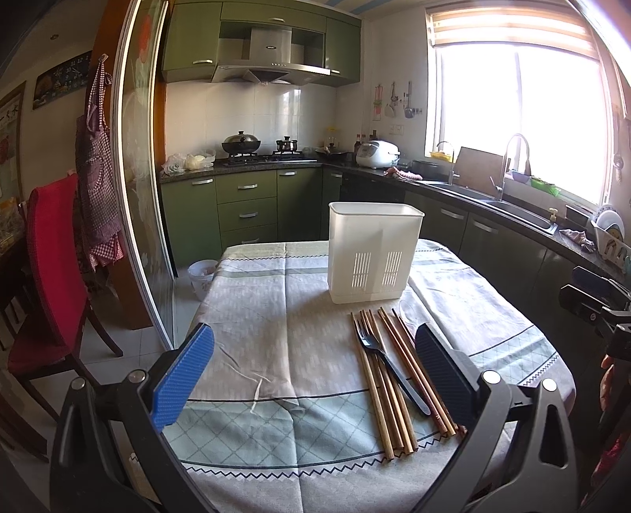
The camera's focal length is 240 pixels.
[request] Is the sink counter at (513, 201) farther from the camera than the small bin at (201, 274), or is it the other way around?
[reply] The small bin
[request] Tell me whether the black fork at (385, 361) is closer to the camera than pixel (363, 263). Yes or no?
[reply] Yes
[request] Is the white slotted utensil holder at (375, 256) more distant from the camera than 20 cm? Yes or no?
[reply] Yes
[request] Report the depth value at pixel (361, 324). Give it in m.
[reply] 0.36 m
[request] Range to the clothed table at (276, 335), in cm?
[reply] 33 cm
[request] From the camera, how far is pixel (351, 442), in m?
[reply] 0.19 m
